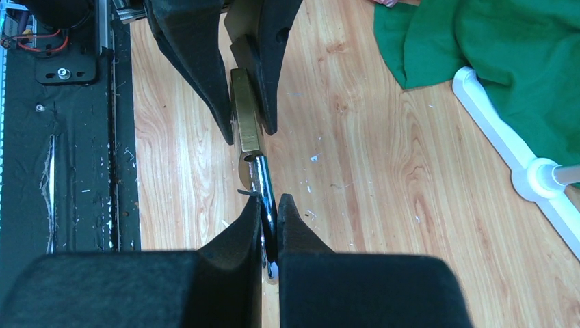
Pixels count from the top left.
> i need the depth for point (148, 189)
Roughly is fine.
36 cm.
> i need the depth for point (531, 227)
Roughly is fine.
41 cm.
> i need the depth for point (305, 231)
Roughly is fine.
9 cm.
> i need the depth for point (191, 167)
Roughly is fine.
37 cm.
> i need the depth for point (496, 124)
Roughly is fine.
41 cm.
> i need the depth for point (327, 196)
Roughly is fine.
38 cm.
